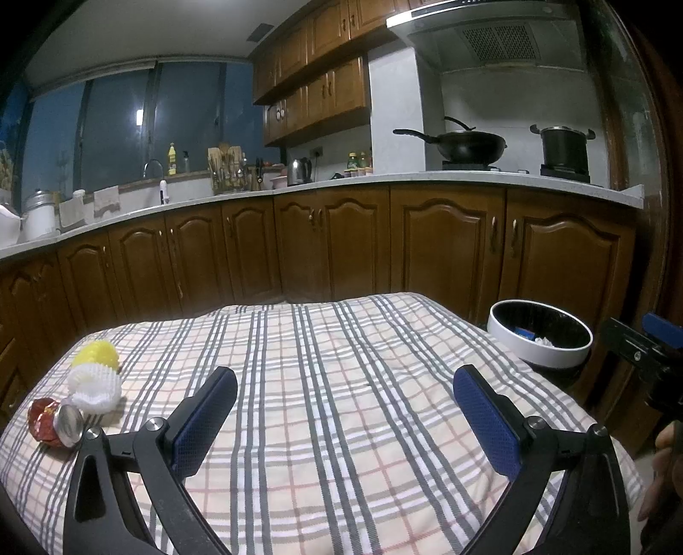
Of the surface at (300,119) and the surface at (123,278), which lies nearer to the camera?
Of the surface at (123,278) and the surface at (300,119), the one nearer the lens is the surface at (123,278).
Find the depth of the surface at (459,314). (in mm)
The surface at (459,314) appears at a camera distance of 915 mm.
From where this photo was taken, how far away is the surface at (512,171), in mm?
Seen from the camera, the surface at (512,171) lies at a depth of 1045 mm.
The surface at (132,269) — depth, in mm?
In camera coordinates, the surface at (132,269) has a depth of 1078 mm.
